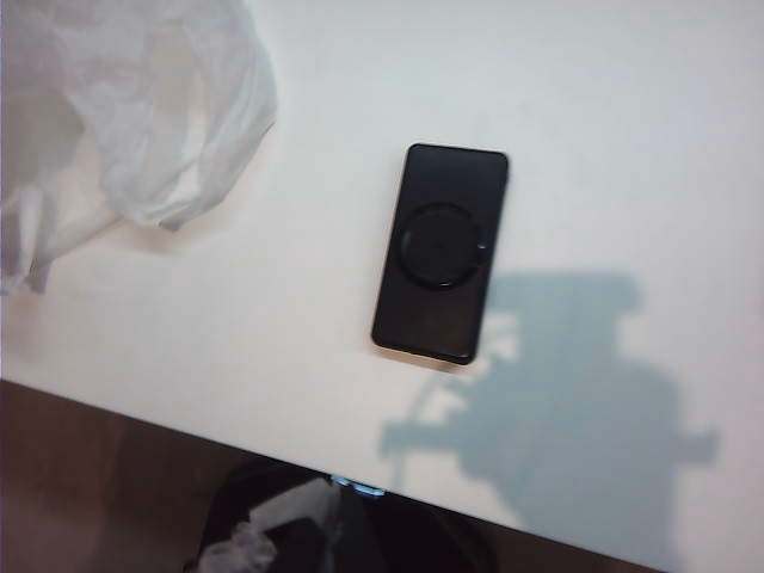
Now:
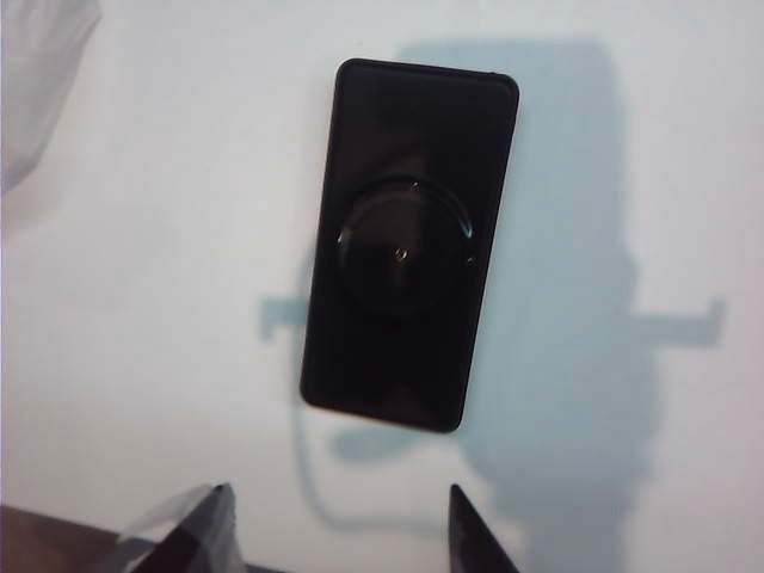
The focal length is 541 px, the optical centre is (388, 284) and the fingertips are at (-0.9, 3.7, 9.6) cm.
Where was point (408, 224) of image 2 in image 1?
[444, 227]
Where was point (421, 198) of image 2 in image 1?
[454, 214]
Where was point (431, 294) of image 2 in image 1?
[457, 268]
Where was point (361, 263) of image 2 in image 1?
[415, 250]
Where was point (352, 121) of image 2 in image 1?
[414, 173]
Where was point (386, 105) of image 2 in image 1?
[434, 165]
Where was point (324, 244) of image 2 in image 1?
[393, 240]
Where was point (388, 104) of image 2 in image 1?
[435, 165]
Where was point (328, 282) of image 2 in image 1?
[395, 262]
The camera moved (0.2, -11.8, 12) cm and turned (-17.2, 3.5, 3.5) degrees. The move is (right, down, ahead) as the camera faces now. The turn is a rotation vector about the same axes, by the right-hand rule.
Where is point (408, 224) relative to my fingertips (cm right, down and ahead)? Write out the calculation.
Match in image 1: (444, 227)
Lens distortion: small
With the camera's turn undone = (444, 227) rotated by (17.2, -3.5, -3.5) degrees = (405, 50)
Disparity in y = 50 - 224 = -174 px
Pixels from centre = 50 - 284 = -234 px
Depth = (focal length · move down - pixels from centre · move ahead) / disparity = (541 · (-11.8) - (-234) · 12) / (-174) = (-6383.8 - (-2808)) / (-174) = -3575.8 / (-174) = 20.6 cm
Right of the camera = (x - centre x) · depth / focal length = (408 - 388) · 20.6 / 541 = 0.8 cm
Down from the camera = (y - centre y) · depth / focal length = (224 - 284) · 20.6 / 541 = -2.3 cm
From the fingertips = (right, down, depth) - fingertips = (0.8, -2.3, 20.6) - (-0.9, 3.7, 9.6) = (1.7, -6.0, 11.0) cm
Is that point where the fingertips would close? no
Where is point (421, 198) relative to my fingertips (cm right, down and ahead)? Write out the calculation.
Match in image 1: (454, 214)
Lens distortion: small
With the camera's turn undone = (454, 214) rotated by (17.2, -3.5, -3.5) degrees = (415, 34)
Disparity in y = 34 - 198 = -164 px
Pixels from centre = 34 - 284 = -250 px
Depth = (focal length · move down - pixels from centre · move ahead) / disparity = (541 · (-11.8) - (-250) · 12) / (-164) = (-6383.8 - (-3000)) / (-164) = -3383.8 / (-164) = 20.6 cm
Right of the camera = (x - centre x) · depth / focal length = (421 - 388) · 20.6 / 541 = 1.3 cm
Down from the camera = (y - centre y) · depth / focal length = (198 - 284) · 20.6 / 541 = -3.3 cm
From the fingertips = (right, down, depth) - fingertips = (1.3, -3.3, 20.6) - (-0.9, 3.7, 9.6) = (2.2, -7.0, 11.0) cm
Is that point where the fingertips would close? no
